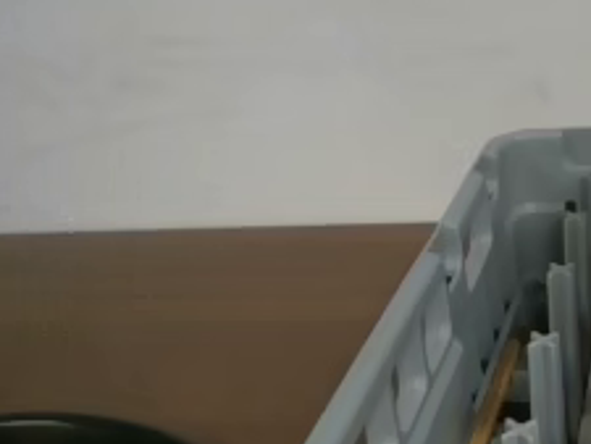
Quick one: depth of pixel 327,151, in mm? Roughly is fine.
655 millimeters.
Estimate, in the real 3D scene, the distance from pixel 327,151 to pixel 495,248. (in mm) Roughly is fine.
245 millimeters.
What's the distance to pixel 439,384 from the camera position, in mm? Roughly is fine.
327 millimeters.
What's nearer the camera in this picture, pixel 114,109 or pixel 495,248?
Pixel 495,248.
